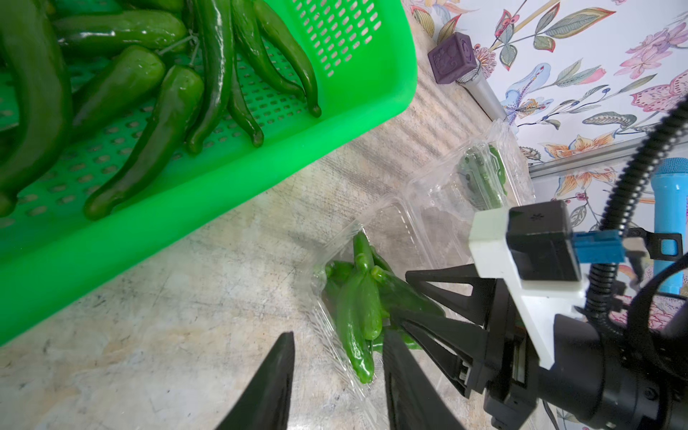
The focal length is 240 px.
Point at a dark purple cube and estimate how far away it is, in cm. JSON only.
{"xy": [452, 58], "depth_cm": 41.3}
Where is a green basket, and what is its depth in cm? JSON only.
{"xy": [63, 253], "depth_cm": 6.8}
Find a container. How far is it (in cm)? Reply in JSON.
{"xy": [416, 226], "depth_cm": 33.3}
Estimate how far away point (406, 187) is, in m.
0.33
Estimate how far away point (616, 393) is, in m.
0.13
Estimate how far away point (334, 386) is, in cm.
21.8
